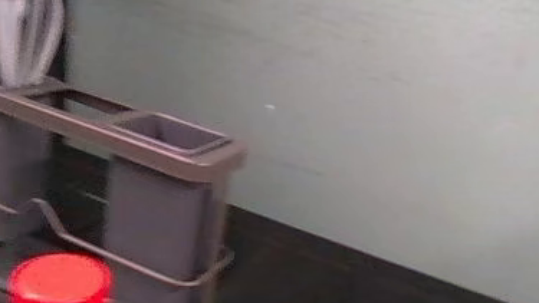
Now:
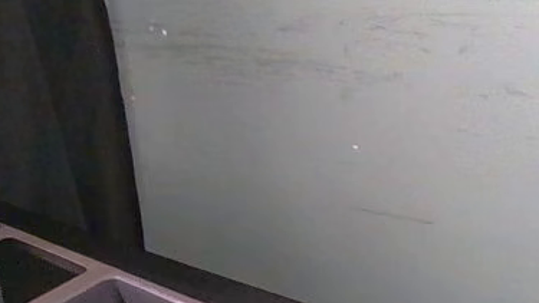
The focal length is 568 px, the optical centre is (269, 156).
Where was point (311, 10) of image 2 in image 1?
out of view
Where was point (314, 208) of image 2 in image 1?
hidden
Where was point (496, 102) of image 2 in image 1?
[383, 85]
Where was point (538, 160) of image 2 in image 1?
[406, 133]
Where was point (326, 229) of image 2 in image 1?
[234, 174]
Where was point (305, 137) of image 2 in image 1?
[229, 94]
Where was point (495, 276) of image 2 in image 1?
[362, 222]
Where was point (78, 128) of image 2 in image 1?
hidden
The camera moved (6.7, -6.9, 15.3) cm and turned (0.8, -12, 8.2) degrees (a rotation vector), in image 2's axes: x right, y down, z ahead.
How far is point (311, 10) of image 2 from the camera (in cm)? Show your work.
In image 1: out of view, so can't triangulate
Depth by eye ≈ 72.3 cm
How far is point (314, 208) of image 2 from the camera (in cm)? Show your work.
In image 1: hidden, so can't triangulate
Depth by eye ≈ 83.5 cm
